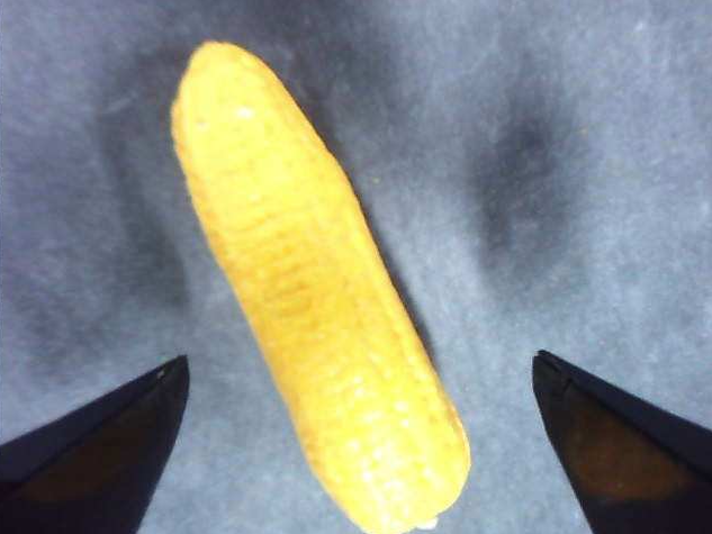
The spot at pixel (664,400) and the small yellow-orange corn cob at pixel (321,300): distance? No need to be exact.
approx. 0.13 m
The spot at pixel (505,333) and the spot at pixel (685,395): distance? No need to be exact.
approx. 0.07 m
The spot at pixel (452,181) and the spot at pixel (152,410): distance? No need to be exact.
approx. 0.11 m
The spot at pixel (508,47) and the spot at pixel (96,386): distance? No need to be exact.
approx. 0.16 m
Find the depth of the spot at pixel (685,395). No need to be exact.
approx. 0.18 m
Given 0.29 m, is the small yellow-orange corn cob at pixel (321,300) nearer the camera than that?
yes
